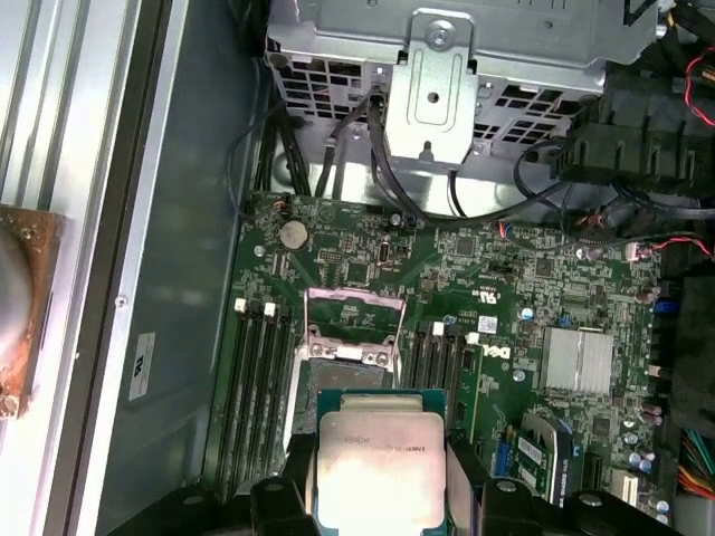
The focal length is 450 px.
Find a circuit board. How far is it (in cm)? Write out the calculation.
Pixel: (480, 293)
Opposite edges: (221, 340), (645, 388)
Span in pixels = sqrt((645 - 221)^2 + (388 - 340)^2) = 427 px
Actual span ≈ 30.1 cm
Distance from the camera = focal length * actual span / span in pixels = 450 * 30.1 / 427 = 31.7 cm
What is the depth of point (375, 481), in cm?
14.6
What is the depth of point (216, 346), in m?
0.307
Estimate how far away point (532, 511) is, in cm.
9.7
